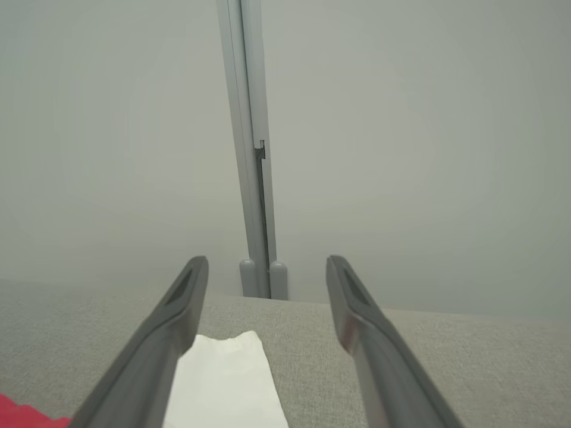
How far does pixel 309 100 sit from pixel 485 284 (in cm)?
49.0

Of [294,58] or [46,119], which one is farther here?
[46,119]

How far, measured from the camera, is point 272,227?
63.5 centimetres

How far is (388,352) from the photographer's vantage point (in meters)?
0.07

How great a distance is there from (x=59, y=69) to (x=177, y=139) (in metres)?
0.29

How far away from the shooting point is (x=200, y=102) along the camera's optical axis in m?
0.56

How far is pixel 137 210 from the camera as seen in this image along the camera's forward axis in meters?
0.68

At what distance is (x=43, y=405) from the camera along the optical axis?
20.5cm

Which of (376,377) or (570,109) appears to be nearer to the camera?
(376,377)

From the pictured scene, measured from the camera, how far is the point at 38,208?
724mm

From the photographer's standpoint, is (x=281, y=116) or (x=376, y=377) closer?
(x=376, y=377)

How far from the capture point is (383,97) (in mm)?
507

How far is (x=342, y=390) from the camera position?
22.7cm

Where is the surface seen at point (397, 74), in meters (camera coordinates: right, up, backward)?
(0.175, 0.220, -0.492)

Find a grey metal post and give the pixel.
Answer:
[248,148]

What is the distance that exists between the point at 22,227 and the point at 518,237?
1187 mm

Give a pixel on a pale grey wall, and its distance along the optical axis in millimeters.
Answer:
(446, 148), 517 millimeters

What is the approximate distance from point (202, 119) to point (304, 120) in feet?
0.65

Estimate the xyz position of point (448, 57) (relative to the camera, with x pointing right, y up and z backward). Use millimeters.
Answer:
(244, 234, -473)
